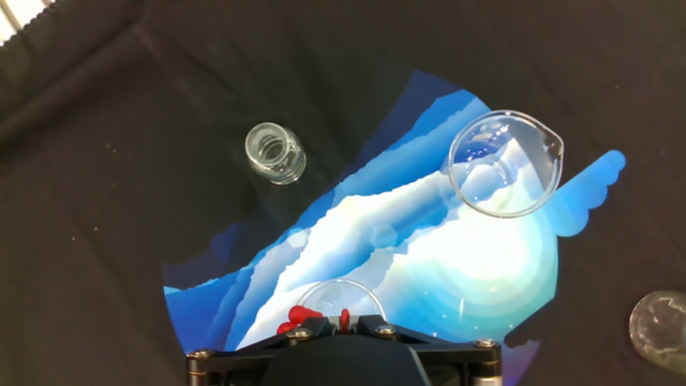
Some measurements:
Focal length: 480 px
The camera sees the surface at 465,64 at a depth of forty-seven centimetres.
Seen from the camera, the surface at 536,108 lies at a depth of forty-six centimetres.
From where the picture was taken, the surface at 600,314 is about forty-four centimetres away.
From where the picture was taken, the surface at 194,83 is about forty-eight centimetres away.
